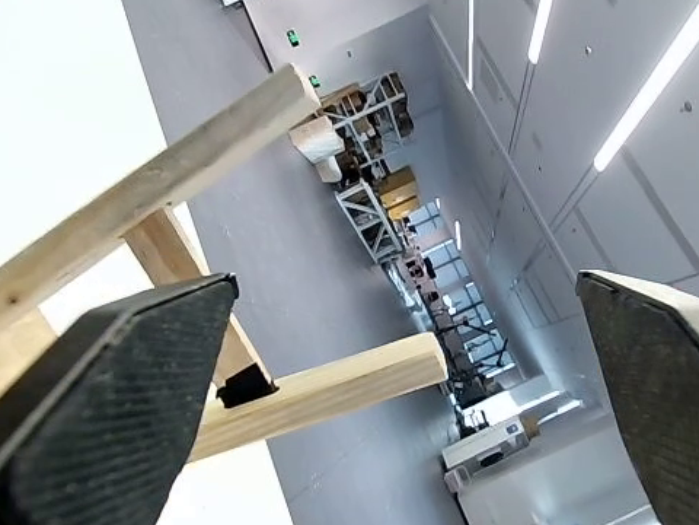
The depth of the spot at pixel (667, 374) is 64 mm.
From where the picture was taken, the spot at pixel (124, 435) is about 69 mm away.
The range from the camera to the spot at pixel (123, 34) is 664 mm.
The estimated distance from the spot at pixel (104, 91) to the spot at pixel (123, 34) is 176 mm.
Looking through the camera, the spot at pixel (53, 0) is about 533 mm away.
The camera depth at the spot at pixel (19, 261) is 211 mm.
Along the camera's viewing axis, the spot at pixel (104, 91) is 545 mm out.
